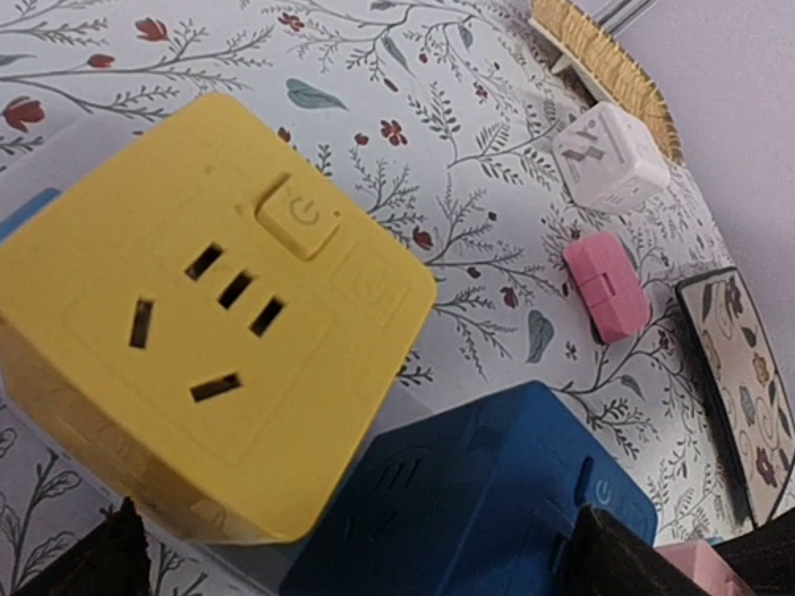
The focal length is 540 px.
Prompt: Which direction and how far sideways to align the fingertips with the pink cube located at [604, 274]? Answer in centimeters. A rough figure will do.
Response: Right 14 cm.

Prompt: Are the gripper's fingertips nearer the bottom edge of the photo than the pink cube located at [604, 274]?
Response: Yep.

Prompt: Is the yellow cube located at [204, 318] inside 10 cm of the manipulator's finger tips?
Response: Yep.

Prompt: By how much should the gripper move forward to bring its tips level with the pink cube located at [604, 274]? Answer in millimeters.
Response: 201 mm.

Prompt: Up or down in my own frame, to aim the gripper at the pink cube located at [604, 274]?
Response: Down.

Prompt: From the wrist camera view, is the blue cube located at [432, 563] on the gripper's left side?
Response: Nope.

